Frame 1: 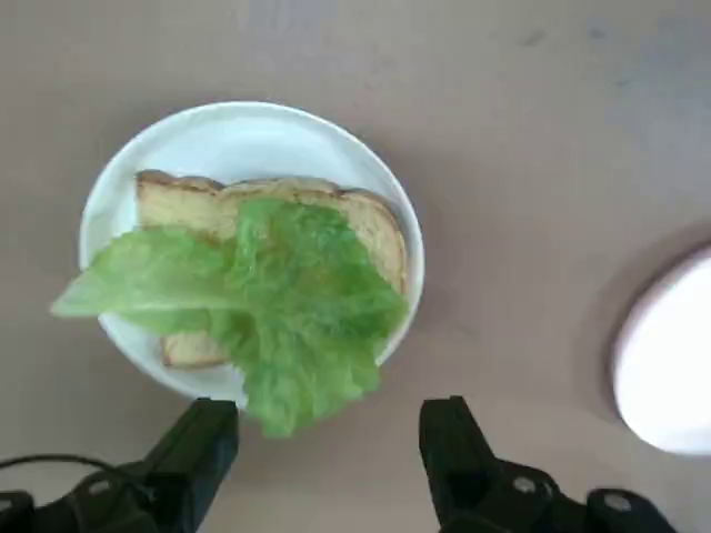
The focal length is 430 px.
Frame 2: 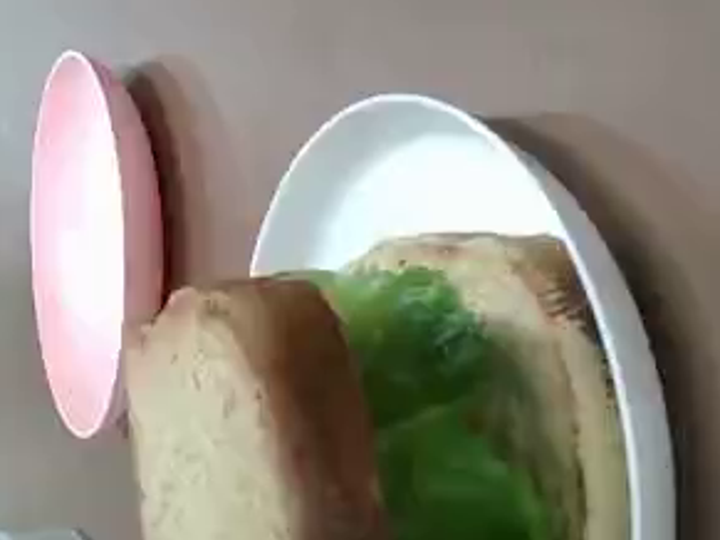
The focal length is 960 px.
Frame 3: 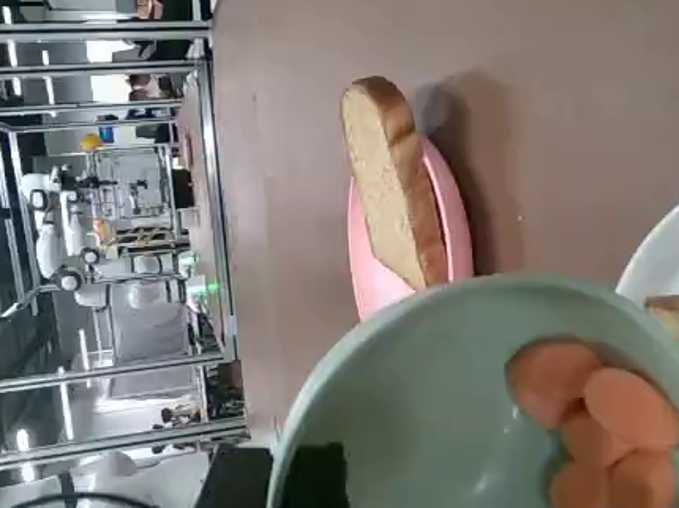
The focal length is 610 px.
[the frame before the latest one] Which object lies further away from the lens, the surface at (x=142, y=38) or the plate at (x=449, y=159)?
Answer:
Between the surface at (x=142, y=38) and the plate at (x=449, y=159), the one lying at greater depth is the surface at (x=142, y=38).
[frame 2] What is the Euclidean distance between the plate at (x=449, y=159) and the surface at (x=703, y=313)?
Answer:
In the real scene, the plate at (x=449, y=159) and the surface at (x=703, y=313) are separated by 0.082 m, point to point.
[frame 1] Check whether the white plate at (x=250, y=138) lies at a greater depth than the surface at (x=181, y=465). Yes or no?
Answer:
yes
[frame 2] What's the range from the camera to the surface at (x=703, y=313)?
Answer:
The depth at the surface at (x=703, y=313) is 0.178 m.
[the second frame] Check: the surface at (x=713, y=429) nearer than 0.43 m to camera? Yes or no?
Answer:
yes
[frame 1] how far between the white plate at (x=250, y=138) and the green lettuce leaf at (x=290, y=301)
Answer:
The estimated distance from the green lettuce leaf at (x=290, y=301) to the white plate at (x=250, y=138) is 0.087 m.
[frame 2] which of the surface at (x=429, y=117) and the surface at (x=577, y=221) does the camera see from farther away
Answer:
When the surface at (x=429, y=117) and the surface at (x=577, y=221) are compared by camera distance, the farther is the surface at (x=429, y=117).
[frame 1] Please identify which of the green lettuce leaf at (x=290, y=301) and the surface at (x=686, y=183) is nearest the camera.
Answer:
In the comparison between the green lettuce leaf at (x=290, y=301) and the surface at (x=686, y=183), the closer to the camera is the green lettuce leaf at (x=290, y=301).
